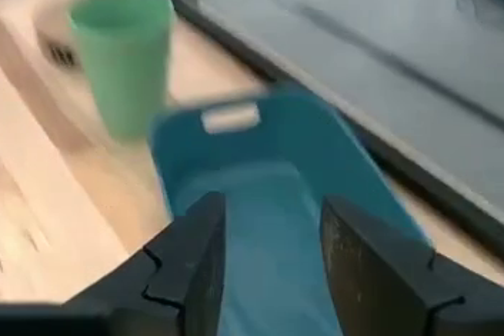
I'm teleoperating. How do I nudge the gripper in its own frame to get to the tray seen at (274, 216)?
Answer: 1.0 in to the right / 5.6 in down / 9.4 in forward
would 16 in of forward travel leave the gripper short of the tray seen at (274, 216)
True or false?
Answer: false
